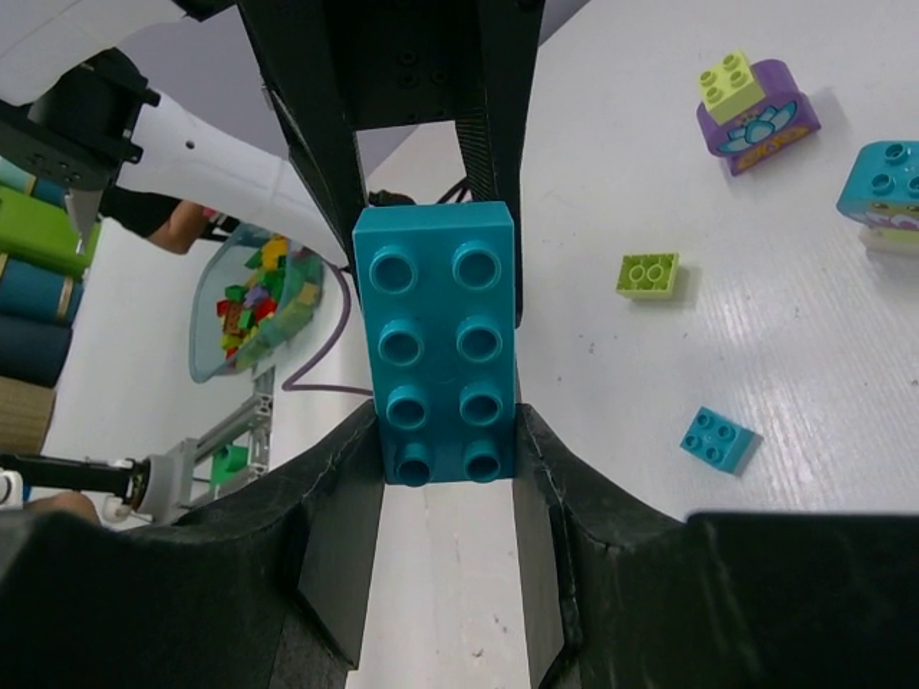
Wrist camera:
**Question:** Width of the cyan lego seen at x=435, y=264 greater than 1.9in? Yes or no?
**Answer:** no

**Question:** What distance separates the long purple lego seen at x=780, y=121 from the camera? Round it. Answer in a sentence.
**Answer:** I'd say 15in.

